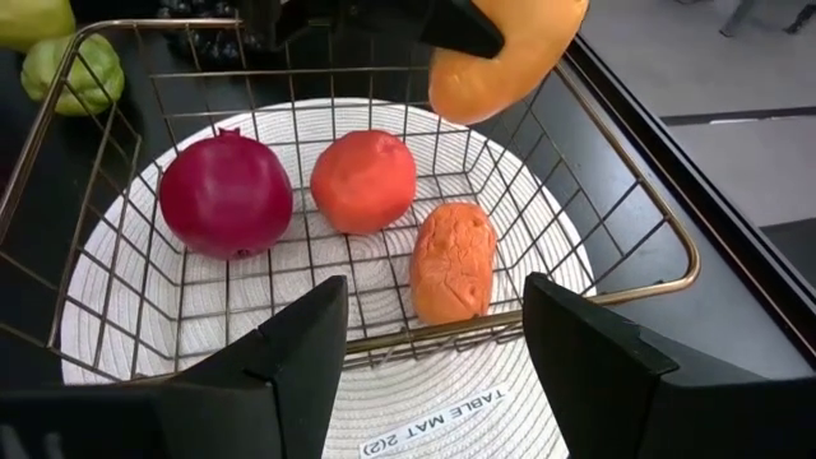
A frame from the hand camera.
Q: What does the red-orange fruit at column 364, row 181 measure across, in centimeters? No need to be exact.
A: 7 cm.
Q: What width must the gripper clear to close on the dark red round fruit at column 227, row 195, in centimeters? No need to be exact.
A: 8 cm.
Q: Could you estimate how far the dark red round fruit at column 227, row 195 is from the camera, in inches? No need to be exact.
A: 10 in.
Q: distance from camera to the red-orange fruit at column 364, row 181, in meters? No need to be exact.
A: 0.27 m.
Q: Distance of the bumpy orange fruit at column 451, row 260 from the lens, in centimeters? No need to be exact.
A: 25 cm.
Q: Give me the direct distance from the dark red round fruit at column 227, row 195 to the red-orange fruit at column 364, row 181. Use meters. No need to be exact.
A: 0.08 m.
